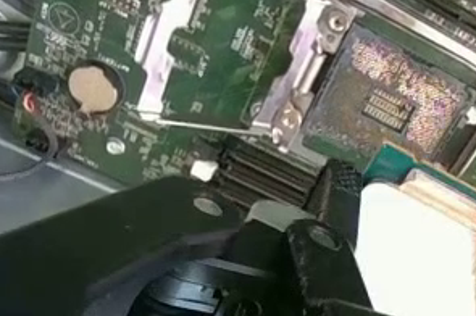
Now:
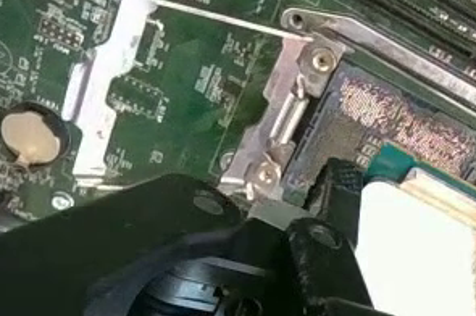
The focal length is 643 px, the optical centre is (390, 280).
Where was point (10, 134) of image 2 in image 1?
[75, 86]
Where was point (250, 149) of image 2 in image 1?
[278, 96]
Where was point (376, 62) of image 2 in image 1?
[382, 23]
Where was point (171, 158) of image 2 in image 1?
[209, 108]
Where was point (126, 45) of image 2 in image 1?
[186, 3]
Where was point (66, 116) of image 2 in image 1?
[138, 59]
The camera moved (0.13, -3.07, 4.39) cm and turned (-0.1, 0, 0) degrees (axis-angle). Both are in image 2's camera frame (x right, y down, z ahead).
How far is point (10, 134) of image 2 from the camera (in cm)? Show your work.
In image 1: (75, 86)
Lens distortion: too large to triangulate
Estimated depth ≈ 22.1 cm
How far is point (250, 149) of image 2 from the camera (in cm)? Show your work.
In image 1: (278, 96)
Lens distortion: small
Without the rotation = (278, 96) rotated by (0.1, 0, 0) degrees = (278, 95)
Parallax in y = 95 - 149 = -54 px
Pixels from centre = 95 - 280 = -185 px
Depth = (focal length * move down - pixels from centre * move ahead) / parallax = (643 * (-3.07) - (-185) * 4.39) / (-54) = (-1974.01 - (-812.15)) / (-54) = -1161.86 / (-54) = 21.5 cm
